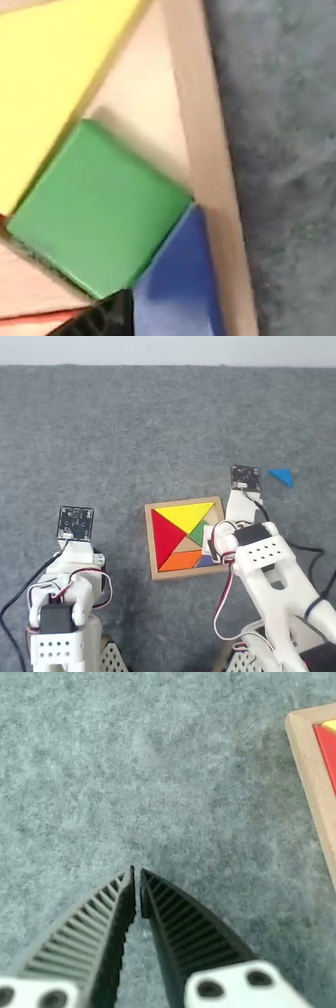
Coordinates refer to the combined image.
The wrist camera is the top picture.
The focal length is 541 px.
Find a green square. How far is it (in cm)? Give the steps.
Position in the image: (101, 208)
Opposite edges: (58, 270), (139, 156)
Span in the image = sqrt((139 - 58)**2 + (270 - 156)**2) = 140 px
True span ~ 3.6 cm
Depth = focal length * true span / span in the image = 541 * 3.6 / 140 = 13.9 cm
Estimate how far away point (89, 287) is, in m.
0.14
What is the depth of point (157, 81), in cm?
13.4
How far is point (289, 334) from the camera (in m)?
0.14
